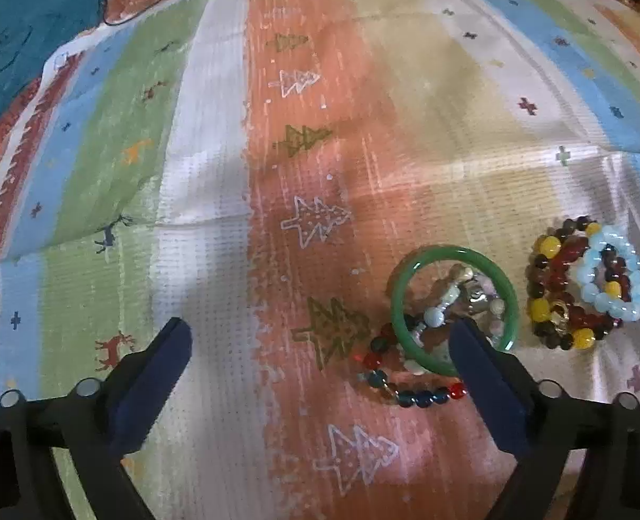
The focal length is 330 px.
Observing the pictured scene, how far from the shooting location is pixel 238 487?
13.6cm

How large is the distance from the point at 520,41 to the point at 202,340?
41.3 centimetres

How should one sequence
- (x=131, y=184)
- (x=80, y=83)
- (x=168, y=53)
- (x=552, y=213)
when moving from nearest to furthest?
(x=552, y=213) → (x=131, y=184) → (x=168, y=53) → (x=80, y=83)

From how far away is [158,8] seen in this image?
35.3 cm

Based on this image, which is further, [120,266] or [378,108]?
[378,108]

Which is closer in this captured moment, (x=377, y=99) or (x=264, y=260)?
(x=264, y=260)

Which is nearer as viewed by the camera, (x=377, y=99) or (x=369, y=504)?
(x=369, y=504)

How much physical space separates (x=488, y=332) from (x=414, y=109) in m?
0.166

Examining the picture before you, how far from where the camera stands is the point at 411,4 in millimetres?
284

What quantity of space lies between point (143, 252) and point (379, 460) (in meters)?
0.187

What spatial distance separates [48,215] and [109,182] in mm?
82

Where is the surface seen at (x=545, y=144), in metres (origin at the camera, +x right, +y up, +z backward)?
(0.173, 0.085, -0.193)

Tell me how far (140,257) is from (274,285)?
9.4 cm

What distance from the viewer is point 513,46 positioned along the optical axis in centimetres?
24.3

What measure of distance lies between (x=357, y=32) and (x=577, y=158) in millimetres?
237

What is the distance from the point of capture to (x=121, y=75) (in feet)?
0.938

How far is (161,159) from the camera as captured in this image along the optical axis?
0.726 feet

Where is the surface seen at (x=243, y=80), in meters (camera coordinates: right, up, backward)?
(-0.068, 0.155, -0.247)

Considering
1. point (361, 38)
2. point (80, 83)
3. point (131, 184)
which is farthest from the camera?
point (80, 83)

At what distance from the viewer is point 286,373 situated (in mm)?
161

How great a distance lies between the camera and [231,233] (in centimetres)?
19.4

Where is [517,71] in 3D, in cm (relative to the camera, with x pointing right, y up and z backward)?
(18.8, 17.3, -22.6)

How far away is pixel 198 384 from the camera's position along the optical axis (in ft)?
0.527
